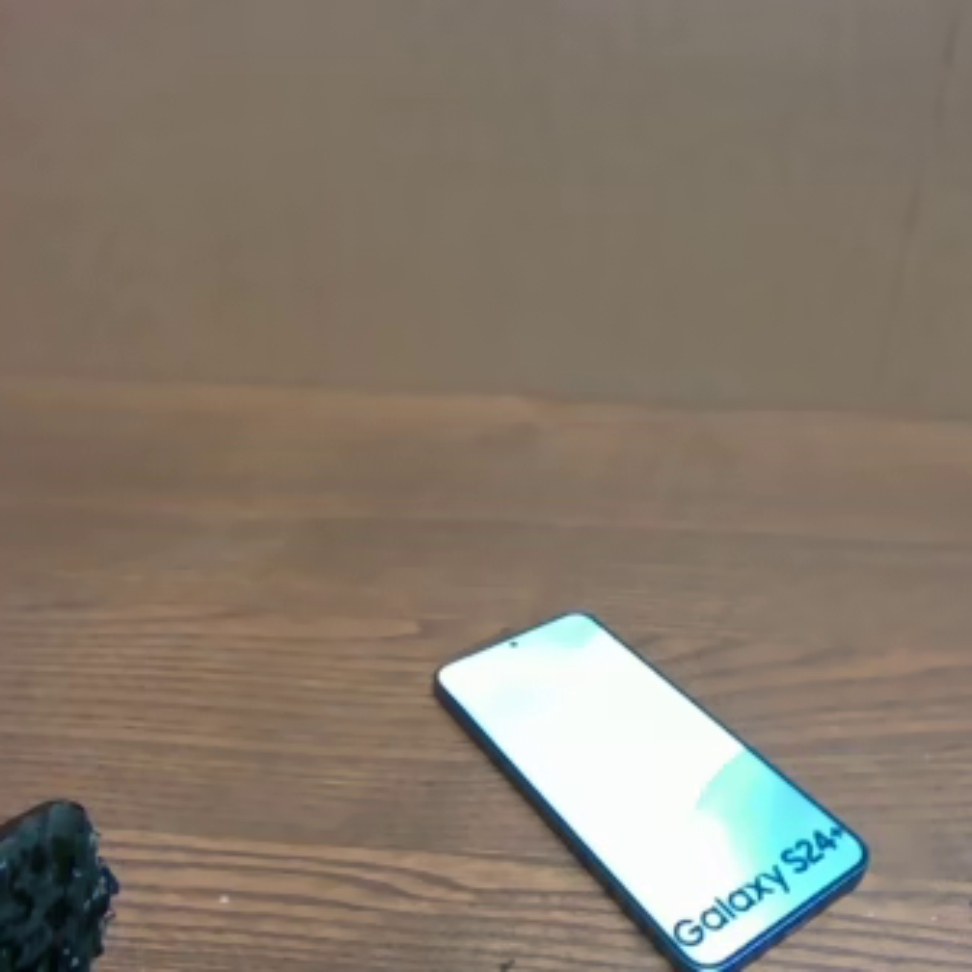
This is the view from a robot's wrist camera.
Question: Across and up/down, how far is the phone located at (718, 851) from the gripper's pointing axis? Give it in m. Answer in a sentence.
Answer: Move the gripper 0.049 metres to the right and 0.151 metres down.

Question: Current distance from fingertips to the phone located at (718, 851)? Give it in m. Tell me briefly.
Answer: Roughly 0.217 metres.

